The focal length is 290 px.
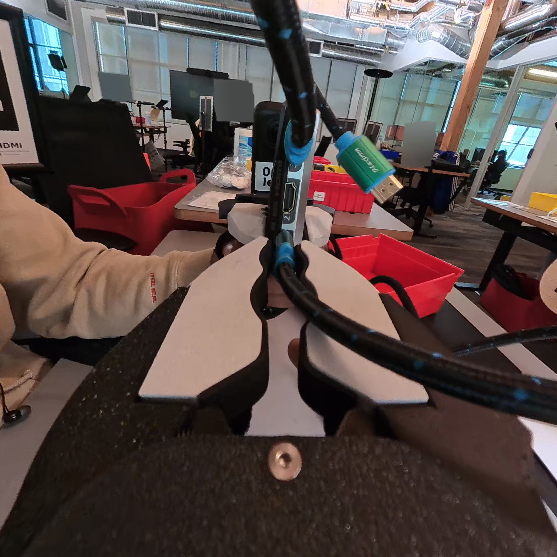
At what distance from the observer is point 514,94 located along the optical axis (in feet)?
14.621

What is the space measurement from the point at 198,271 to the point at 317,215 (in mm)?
218

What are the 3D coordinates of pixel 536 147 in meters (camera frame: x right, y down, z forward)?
(3.813, -1.932, 3.995)

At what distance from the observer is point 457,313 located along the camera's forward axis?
0.607 m

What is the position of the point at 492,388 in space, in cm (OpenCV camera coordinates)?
(3.8, 2.0, 5.2)

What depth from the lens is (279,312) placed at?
27.8 centimetres

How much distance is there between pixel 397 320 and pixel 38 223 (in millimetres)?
429

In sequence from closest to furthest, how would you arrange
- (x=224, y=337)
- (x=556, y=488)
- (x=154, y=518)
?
(x=154, y=518) < (x=224, y=337) < (x=556, y=488)

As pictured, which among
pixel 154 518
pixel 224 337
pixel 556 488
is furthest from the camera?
pixel 556 488

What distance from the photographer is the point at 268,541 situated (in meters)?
0.043

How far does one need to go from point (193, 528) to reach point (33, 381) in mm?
435

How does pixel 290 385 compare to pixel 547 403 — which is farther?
pixel 290 385

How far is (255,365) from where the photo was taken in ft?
0.237

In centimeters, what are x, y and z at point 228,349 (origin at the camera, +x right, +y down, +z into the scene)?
(-1.3, 1.8, 7.5)

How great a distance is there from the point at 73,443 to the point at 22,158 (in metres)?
0.837

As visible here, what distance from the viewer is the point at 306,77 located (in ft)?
0.234

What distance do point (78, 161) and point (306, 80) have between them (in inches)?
46.96

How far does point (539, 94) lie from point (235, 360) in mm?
6945

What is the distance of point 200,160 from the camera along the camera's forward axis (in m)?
3.484

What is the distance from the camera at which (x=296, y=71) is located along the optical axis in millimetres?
68

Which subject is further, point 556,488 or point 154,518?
point 556,488

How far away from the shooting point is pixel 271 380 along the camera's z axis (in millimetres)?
401
